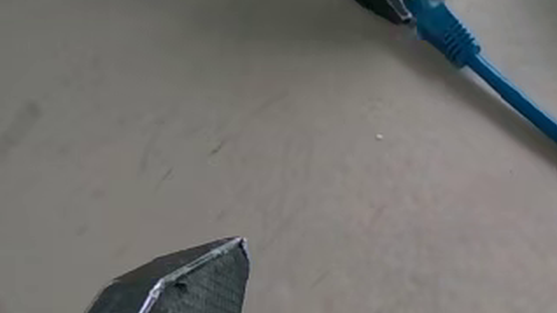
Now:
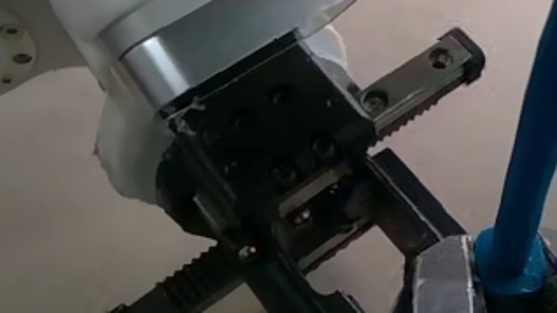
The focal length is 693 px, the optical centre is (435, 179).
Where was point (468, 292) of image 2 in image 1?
on the gripper
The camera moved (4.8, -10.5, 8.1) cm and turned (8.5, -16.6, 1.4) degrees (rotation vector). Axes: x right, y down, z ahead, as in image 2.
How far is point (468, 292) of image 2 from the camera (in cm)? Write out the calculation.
In image 1: it moves with the camera, so can't triangulate
Depth ~ 7.7 cm
